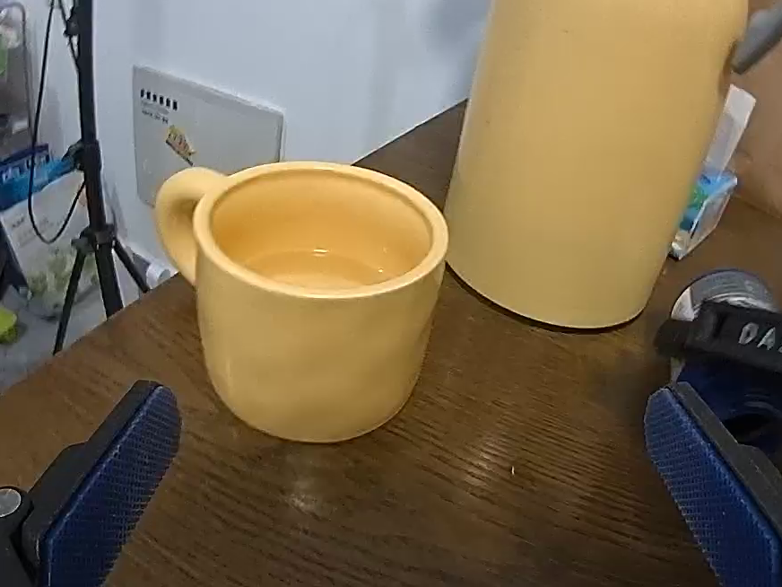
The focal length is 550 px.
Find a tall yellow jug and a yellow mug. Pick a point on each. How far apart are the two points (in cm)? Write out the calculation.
Tall yellow jug: pixel (616, 36), depth ≈ 21.5 cm
Yellow mug: pixel (312, 267), depth ≈ 23.9 cm
Difference across the image ≈ 16.4 cm
Depth difference = 23.9 - 21.5 = 2.4 cm
Total distance = √(difference across the image² + depth difference²) = √(16.4² + 2.4²) = 16.6 cm
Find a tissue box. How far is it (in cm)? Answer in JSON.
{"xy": [716, 186], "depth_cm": 37.6}
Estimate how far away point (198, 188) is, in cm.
22.1
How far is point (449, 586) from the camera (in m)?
0.158
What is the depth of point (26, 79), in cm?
126.1
